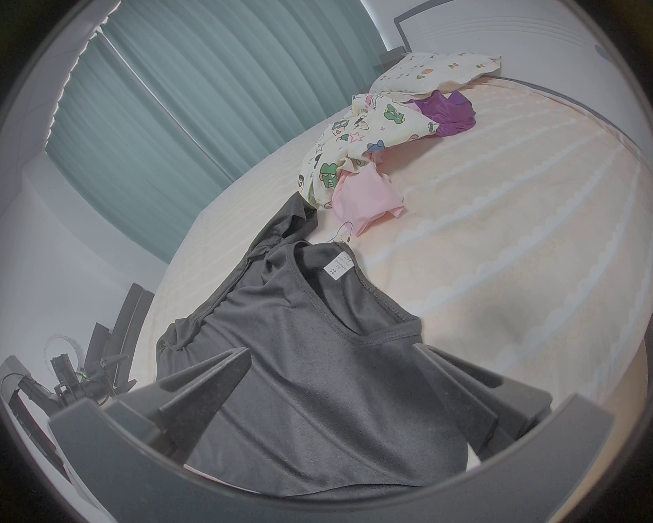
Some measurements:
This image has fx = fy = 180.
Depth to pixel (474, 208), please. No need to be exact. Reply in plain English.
The picture puts pixel (474, 208) at a depth of 168 mm.
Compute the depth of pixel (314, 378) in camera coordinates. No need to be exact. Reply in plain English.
Pixel (314, 378) appears at a camera distance of 155 mm.
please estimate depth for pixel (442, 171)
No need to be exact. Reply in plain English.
The range from the camera to pixel (442, 171) is 226 mm.
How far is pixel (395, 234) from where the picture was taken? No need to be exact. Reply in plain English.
The range from the camera to pixel (395, 234) is 208 mm.
